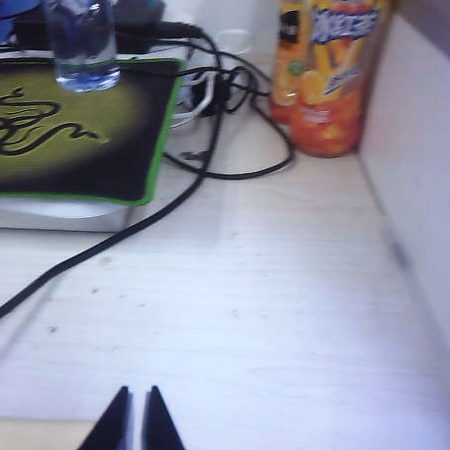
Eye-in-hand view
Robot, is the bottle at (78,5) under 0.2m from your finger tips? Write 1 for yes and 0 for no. 0
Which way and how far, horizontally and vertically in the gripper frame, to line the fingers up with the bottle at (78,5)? 0.082m left / 0.034m up
